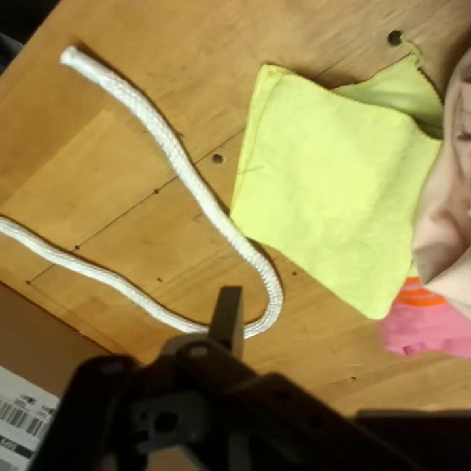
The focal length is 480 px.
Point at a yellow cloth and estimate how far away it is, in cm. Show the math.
Pixel: (337, 156)
Opposite edges: (242, 150), (419, 193)
Apparent span = sqrt((419 - 242)^2 + (193 - 150)^2) = 182 px
Actual span: about 13.8 cm
Distance = focal length * actual span / apparent span = 480 * 13.8 / 182 = 36.4 cm
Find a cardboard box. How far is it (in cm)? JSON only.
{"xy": [0, 335], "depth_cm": 52.0}
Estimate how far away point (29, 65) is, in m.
0.361
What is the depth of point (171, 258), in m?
0.471
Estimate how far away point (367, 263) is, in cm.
36.5
